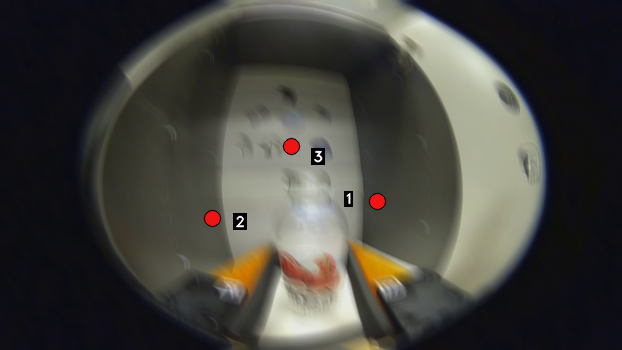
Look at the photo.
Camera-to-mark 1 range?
34.4 centimetres
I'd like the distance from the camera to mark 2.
24.6 centimetres
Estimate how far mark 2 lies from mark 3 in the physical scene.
25.6 centimetres
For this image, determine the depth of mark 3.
37.1 centimetres
